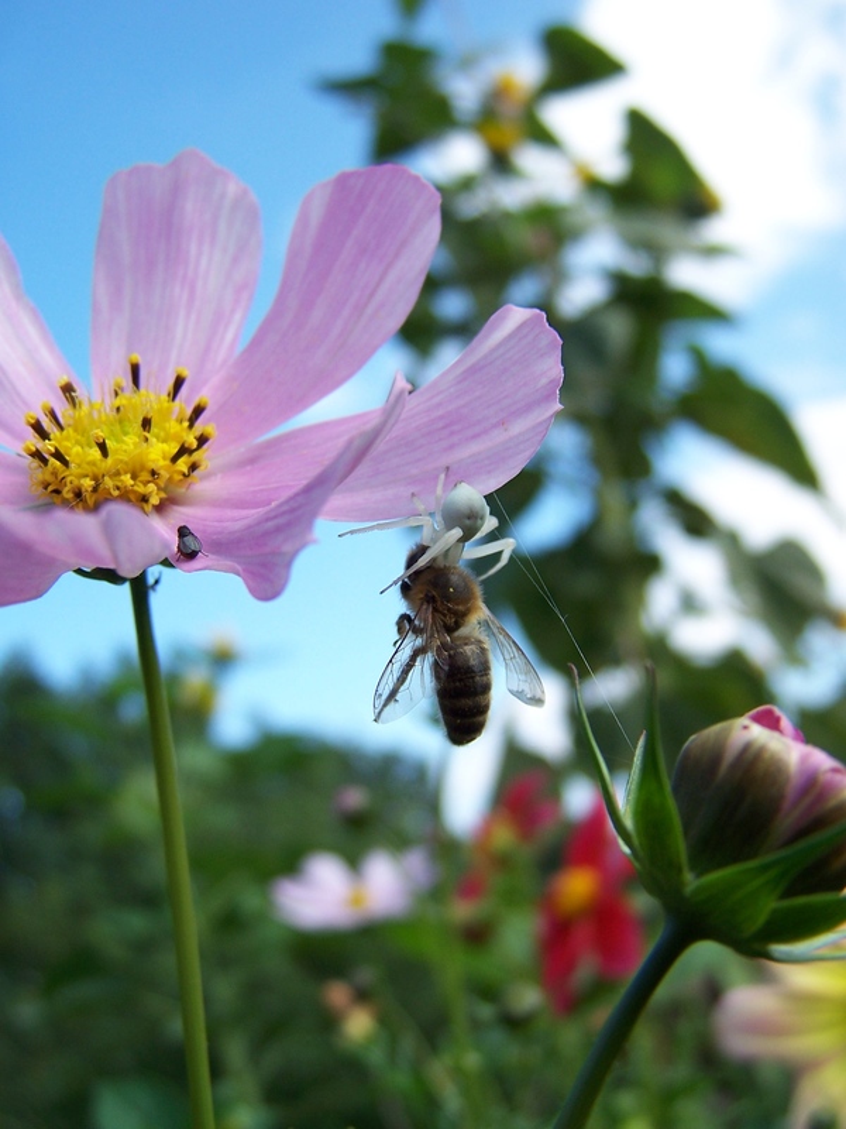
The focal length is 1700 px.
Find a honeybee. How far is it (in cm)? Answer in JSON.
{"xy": [450, 651], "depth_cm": 11.8}
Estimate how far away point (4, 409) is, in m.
0.129
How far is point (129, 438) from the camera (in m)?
0.127
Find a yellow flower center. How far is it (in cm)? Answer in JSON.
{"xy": [117, 445], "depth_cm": 12.6}
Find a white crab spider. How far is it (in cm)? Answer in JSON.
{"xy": [450, 529], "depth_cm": 10.4}
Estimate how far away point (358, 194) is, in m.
0.116
